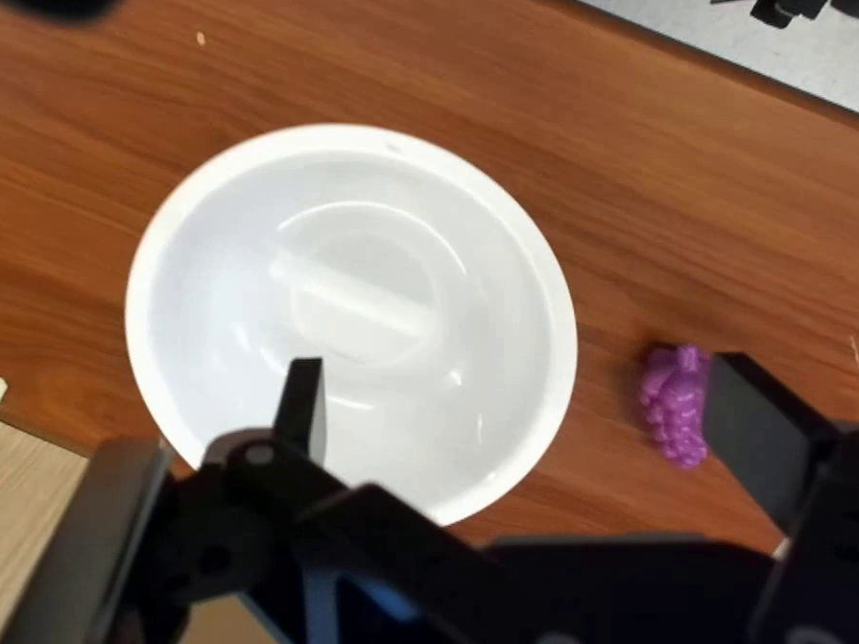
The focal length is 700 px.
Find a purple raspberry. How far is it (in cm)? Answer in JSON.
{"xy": [676, 405], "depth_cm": 35.8}
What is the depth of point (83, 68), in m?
0.379
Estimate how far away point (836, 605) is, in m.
0.073
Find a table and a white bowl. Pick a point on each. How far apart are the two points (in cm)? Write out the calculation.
Table: at (704, 175), depth ≈ 35.6 cm
White bowl: at (376, 242), depth ≈ 38.2 cm
Gap in the image plane ≈ 16.9 cm
Depth gap = 38.2 - 35.6 = 2.6 cm
Total distance = √(gap in the image plane² + depth gap²) = √(16.9² + 2.6²) = 17.1 cm
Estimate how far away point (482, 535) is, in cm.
45.2
